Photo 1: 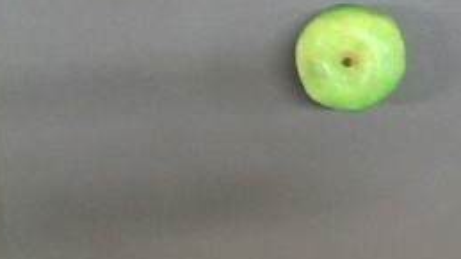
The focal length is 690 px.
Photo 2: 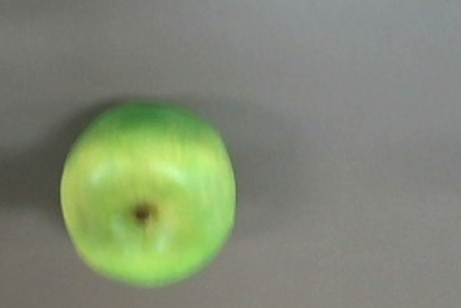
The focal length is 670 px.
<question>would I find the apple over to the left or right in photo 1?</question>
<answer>Right.</answer>
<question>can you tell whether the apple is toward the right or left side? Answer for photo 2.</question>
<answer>Left.</answer>
